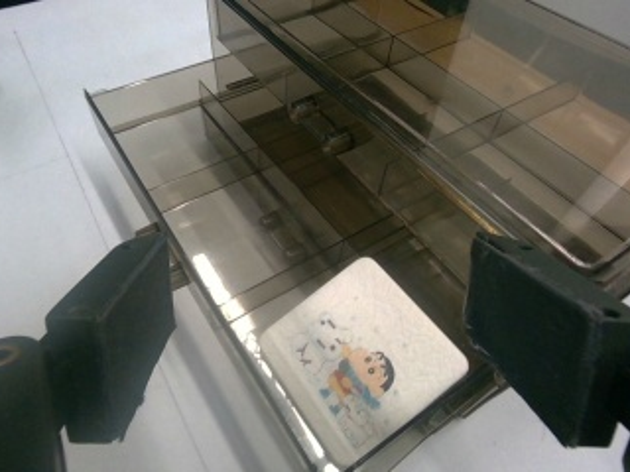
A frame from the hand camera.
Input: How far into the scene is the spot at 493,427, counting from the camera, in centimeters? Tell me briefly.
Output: The spot at 493,427 has a depth from the camera of 19.2 cm.
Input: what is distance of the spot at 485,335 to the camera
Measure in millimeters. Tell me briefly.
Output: From where the picture was taken, the spot at 485,335 is about 97 mm away.
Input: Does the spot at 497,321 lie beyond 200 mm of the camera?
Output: No
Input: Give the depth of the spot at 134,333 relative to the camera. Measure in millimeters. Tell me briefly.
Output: The z-distance from the camera to the spot at 134,333 is 77 mm.
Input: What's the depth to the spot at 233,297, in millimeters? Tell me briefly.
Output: In this image, the depth of the spot at 233,297 is roughly 221 mm.
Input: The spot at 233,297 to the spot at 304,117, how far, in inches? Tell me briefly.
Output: The distance separating the spot at 233,297 and the spot at 304,117 is roughly 3.9 in.
